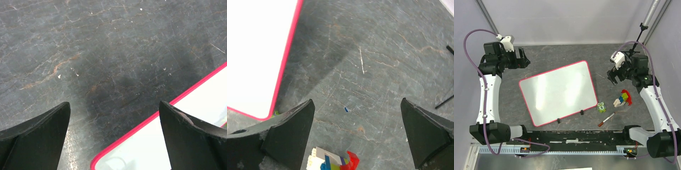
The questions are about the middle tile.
Estimate the straight-line distance from the gripper tips to the board at column 248, row 53. Measure in centimeters. Just the number.
18.9
